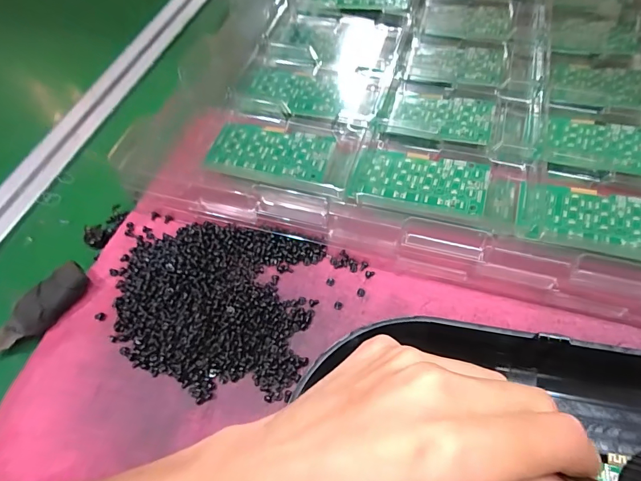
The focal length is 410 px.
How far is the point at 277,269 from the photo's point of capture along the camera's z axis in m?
0.289

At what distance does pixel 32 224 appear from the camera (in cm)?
34.8

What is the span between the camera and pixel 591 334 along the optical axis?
244 millimetres

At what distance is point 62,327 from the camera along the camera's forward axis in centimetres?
28.2

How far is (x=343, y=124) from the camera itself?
32.4cm

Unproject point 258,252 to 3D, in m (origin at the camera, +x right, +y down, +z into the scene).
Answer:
(-0.043, 0.008, 0.294)

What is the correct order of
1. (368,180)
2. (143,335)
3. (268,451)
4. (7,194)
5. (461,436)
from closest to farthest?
(461,436) → (268,451) → (143,335) → (368,180) → (7,194)

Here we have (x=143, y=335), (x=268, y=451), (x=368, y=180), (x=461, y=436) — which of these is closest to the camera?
(x=461, y=436)

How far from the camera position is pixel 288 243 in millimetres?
292

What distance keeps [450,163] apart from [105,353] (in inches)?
10.37

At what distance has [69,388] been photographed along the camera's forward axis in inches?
10.28

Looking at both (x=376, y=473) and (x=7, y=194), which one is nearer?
(x=376, y=473)

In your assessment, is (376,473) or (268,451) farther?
(268,451)

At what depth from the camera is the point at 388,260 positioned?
0.926ft

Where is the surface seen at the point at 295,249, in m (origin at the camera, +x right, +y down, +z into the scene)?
(-0.017, 0.007, 0.291)

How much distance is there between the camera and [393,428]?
5.25 inches

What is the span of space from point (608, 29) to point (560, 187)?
203 mm

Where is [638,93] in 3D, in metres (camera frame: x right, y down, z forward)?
(0.257, -0.119, 0.315)

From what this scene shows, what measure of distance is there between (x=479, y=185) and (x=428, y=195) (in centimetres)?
3.6

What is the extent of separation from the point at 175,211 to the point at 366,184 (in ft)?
0.491

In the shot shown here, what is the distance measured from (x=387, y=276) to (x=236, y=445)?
0.484ft

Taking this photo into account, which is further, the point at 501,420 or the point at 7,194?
the point at 7,194

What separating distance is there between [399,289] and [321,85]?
191 mm
